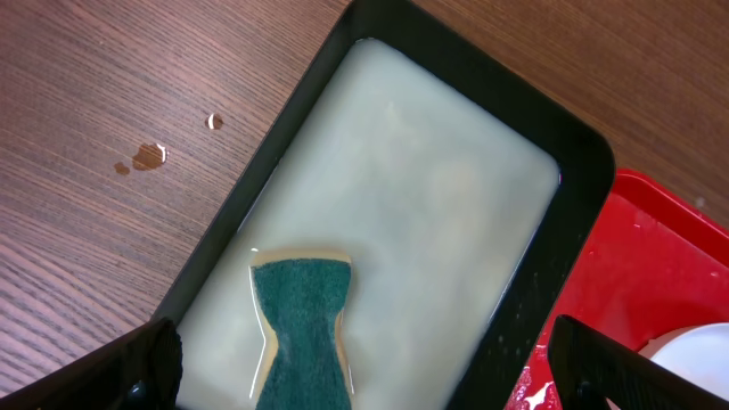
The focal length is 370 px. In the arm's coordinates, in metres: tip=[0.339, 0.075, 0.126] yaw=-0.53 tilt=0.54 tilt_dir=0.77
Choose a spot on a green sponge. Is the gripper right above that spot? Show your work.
Green sponge: pixel (300, 279)
Spot straight below the gripper: (331, 281)
Offset right in the image ≈ -0.017 m
Offset up in the image ≈ 0.001 m
Image right, in the arm's axes = (cos(yaw), sin(yaw)) = (cos(-0.53), sin(-0.53)) = (0.863, -0.506)
Image up, in the arm's axes = (-sin(yaw), cos(yaw)) = (0.506, 0.863)
Move = offset right × image right + offset up × image up = -0.017 × (0.863, -0.506) + 0.001 × (0.506, 0.863) = (-0.014, 0.009) m
Goal = tip + move = (0.339, 0.075) + (-0.014, 0.009) = (0.325, 0.084) m
Distance to move = √((-0.014)² + 0.009²) = 0.017 m
Lined up (within 0.02 m)? 0.017 < 0.02, so yes
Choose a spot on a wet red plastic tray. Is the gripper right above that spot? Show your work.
Wet red plastic tray: pixel (646, 286)
Spot straight below the gripper: (331, 281)
Offset right in the image ≈ 0.232 m
Offset up in the image ≈ -0.012 m
Image right, in the arm's axes = (cos(yaw), sin(yaw)) = (cos(-0.53), sin(-0.53)) = (0.863, -0.506)
Image up, in the arm's axes = (-sin(yaw), cos(yaw)) = (0.506, 0.863)
Move = offset right × image right + offset up × image up = 0.232 × (0.863, -0.506) + (-0.012) × (0.506, 0.863) = (0.194, -0.128) m
Goal = tip + move = (0.339, 0.075) + (0.194, -0.128) = (0.533, -0.053) m
Distance to move = √(0.194² + (-0.128)²) = 0.232 m
Lined up (within 0.02 m)? 0.232 ≥ 0.02, so no
